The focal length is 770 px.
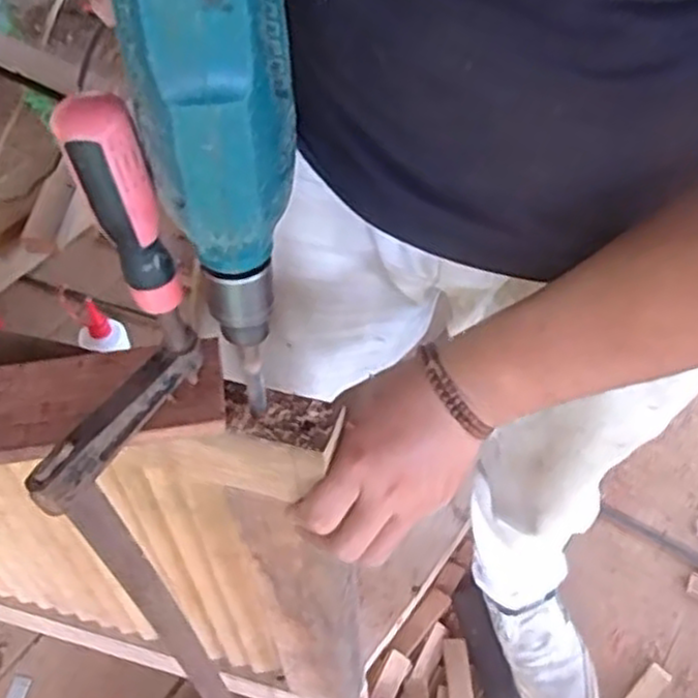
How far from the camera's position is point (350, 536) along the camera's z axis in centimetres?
42.1

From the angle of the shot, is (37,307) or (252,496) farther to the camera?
(37,307)

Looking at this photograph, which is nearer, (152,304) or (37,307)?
(152,304)

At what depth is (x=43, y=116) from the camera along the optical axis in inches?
106.03

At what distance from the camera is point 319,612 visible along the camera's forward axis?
0.56 metres

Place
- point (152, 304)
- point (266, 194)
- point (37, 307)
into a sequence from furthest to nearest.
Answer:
point (37, 307)
point (152, 304)
point (266, 194)

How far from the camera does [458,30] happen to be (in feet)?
0.90

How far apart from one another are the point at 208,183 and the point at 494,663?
2.790 feet

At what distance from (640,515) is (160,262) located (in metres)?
1.01

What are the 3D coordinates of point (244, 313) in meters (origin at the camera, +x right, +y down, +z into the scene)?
(-0.049, -0.015, 0.368)

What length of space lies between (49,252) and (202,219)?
3.952 ft

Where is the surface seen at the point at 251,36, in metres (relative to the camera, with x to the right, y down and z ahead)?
(-0.033, -0.104, 0.279)

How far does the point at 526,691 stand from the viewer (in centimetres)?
92.2

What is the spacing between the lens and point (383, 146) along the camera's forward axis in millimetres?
388

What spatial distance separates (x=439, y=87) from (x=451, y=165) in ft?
0.21

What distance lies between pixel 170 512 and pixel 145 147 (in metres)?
0.30

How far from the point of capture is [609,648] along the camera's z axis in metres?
1.00

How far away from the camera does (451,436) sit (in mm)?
432

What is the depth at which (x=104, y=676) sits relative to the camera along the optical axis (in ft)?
3.12

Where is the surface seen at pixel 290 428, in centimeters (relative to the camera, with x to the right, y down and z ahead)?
(-3.2, 4.5, 41.8)

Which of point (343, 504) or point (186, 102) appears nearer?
point (186, 102)

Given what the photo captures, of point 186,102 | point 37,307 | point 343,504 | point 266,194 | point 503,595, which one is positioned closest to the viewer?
point 186,102

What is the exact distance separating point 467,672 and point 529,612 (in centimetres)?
11.5
